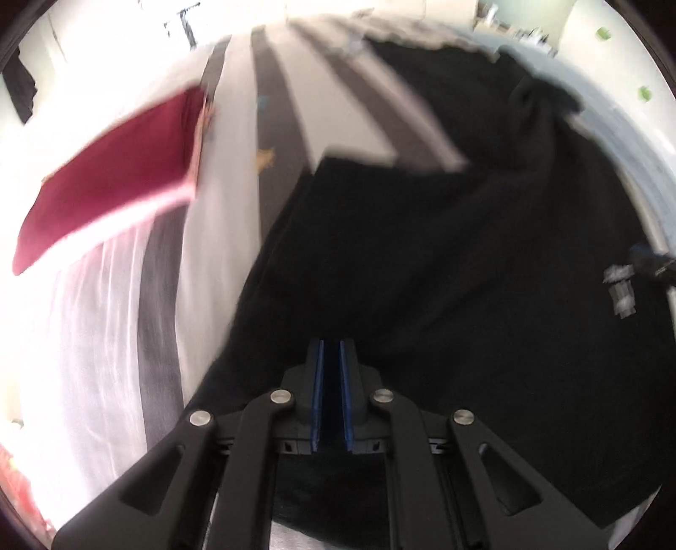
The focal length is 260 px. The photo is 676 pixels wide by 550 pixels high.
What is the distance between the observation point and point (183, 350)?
143 millimetres

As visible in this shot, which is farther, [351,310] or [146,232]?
[146,232]

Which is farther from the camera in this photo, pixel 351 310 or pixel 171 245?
pixel 171 245

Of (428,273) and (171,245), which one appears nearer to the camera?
(428,273)

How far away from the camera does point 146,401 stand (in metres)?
0.131

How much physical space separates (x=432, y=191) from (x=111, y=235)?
0.970ft

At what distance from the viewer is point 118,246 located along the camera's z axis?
0.189 metres

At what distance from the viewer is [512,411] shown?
0.105 metres

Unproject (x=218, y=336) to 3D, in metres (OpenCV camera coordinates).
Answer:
(-0.070, 0.038, 0.147)

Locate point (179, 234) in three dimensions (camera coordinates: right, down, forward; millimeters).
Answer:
(-122, -33, 182)

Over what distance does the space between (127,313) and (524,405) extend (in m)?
0.285

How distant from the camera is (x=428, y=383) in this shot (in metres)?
0.117

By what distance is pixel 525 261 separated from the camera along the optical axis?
139 mm

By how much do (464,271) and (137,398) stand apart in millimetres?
235

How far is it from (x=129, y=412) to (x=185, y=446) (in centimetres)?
14.8

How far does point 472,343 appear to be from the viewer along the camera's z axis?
123 millimetres

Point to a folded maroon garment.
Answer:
[118, 170]

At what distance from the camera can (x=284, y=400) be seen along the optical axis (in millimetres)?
69
